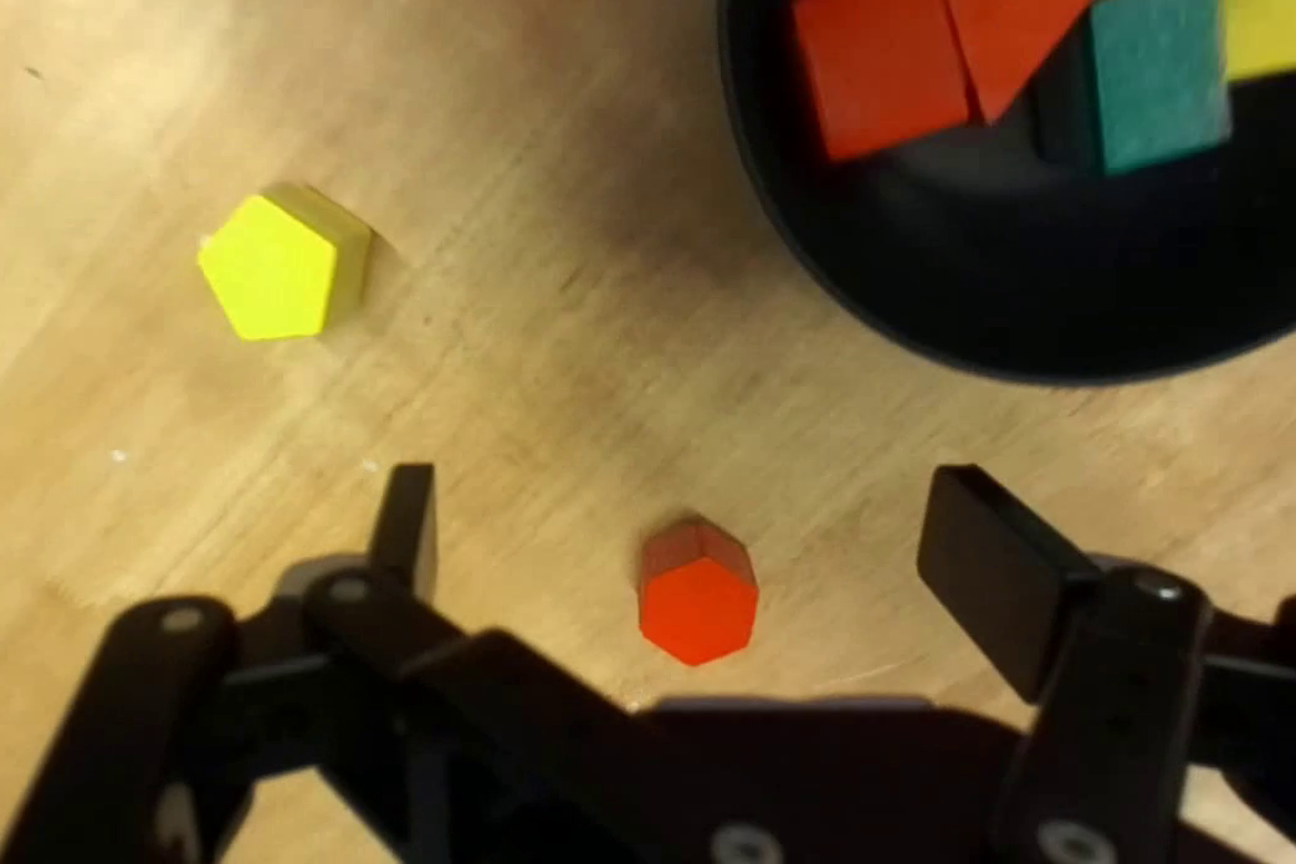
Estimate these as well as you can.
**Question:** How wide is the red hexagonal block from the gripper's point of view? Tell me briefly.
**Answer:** 3.7 cm or so.

